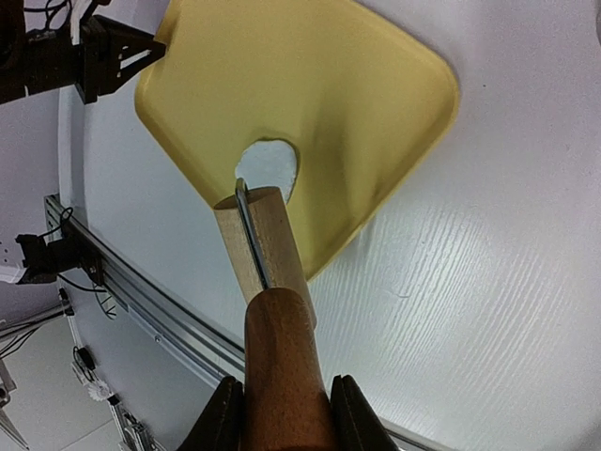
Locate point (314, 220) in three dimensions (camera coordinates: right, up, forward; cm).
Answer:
(1.6, 0.5, 26.1)

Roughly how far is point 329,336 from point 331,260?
0.079m

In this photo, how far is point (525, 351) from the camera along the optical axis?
18.9 cm

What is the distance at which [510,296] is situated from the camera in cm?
19.0

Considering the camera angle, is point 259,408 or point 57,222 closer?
point 259,408

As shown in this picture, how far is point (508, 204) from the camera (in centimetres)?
17.9

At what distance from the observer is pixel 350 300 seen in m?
0.262

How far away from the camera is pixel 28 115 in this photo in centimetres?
50.4

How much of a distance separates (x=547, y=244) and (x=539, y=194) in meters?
0.034

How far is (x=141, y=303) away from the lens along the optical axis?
456mm

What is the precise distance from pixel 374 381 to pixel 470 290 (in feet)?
0.418

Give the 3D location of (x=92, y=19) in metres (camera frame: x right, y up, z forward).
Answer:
(-0.204, 0.209, 0.237)

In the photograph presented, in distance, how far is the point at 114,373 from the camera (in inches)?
25.95

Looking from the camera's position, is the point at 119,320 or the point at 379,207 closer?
the point at 379,207

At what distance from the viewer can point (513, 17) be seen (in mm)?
144

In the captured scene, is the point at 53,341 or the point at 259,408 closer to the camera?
the point at 259,408

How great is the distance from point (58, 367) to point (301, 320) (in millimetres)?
1492
